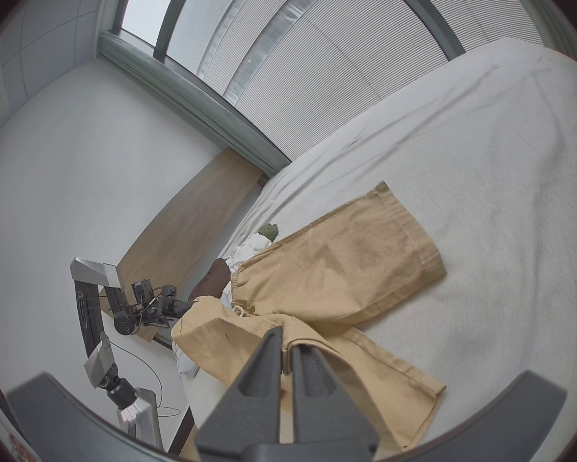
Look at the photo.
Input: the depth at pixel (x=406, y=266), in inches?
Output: 7.0
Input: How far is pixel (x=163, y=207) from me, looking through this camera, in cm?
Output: 100.4
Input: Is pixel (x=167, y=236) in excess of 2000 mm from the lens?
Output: No
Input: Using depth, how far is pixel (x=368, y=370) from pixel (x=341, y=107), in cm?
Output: 126.9
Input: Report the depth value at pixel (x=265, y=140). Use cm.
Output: 128.0
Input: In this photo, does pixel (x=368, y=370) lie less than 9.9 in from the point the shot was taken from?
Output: Yes
